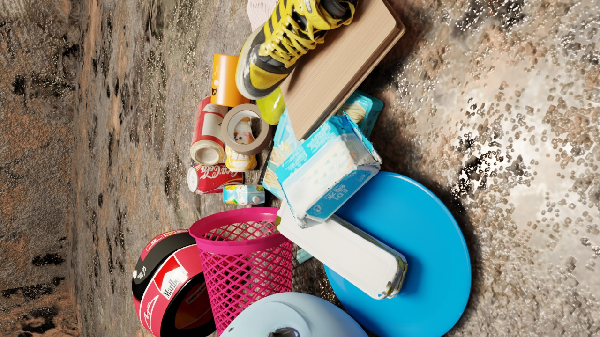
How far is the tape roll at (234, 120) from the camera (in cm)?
80.9
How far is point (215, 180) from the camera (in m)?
0.873
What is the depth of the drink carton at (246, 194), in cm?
83.8
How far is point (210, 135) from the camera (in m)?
0.869
